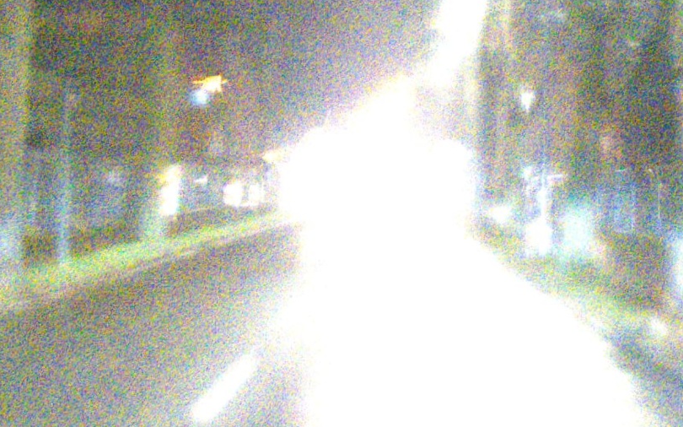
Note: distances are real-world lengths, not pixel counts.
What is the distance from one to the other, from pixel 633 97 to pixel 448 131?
178 feet

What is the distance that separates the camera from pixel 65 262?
23.0 meters

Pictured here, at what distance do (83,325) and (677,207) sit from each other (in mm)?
6260

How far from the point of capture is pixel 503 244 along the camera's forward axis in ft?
107

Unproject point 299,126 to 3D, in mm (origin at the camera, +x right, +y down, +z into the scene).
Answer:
(-2152, -4301, 70712)

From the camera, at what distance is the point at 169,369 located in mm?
10962

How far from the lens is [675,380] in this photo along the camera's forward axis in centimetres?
1070

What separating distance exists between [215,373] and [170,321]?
3992 millimetres

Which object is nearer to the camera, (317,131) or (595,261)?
(595,261)

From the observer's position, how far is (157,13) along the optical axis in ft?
98.3

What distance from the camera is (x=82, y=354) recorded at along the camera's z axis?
1203 centimetres

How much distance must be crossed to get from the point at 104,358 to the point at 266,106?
4417cm

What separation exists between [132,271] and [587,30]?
874 centimetres

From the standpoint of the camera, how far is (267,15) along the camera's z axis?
55.3 meters

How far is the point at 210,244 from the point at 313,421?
25381mm

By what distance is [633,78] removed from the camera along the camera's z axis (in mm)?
22635

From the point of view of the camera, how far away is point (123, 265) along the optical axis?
2431 cm

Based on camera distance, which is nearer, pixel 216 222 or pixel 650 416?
pixel 650 416

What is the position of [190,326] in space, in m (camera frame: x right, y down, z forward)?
(-1.56, 1.12, 14.41)

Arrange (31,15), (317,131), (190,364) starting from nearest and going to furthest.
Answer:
1. (190,364)
2. (31,15)
3. (317,131)

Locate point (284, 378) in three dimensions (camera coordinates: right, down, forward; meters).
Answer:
(-0.43, 1.21, 10.60)

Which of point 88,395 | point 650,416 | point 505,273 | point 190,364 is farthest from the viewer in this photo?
point 505,273

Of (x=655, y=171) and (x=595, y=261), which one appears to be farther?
(x=595, y=261)
